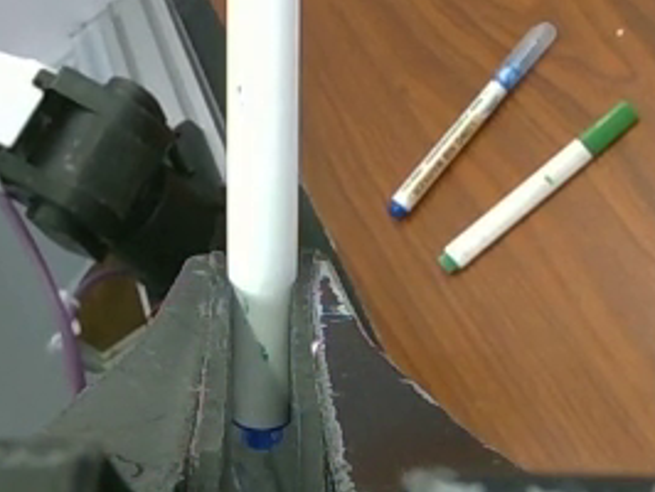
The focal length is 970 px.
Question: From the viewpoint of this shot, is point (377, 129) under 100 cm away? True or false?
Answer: true

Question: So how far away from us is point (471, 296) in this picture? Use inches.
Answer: 19.3 in

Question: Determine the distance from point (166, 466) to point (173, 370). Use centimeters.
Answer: 2.5 cm

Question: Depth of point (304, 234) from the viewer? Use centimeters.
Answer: 57.1 cm

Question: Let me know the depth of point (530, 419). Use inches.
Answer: 17.5 in

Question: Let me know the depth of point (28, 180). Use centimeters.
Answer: 47.3 cm

